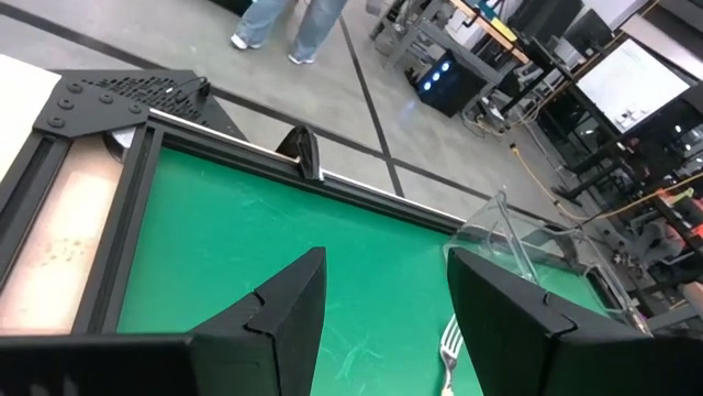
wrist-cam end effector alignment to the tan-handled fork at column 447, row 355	Right: 3.3 inches, down: 8.4 inches.
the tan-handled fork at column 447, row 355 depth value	14.1 inches.
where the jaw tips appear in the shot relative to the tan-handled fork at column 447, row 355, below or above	Above.
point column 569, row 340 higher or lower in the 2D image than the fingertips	Lower.
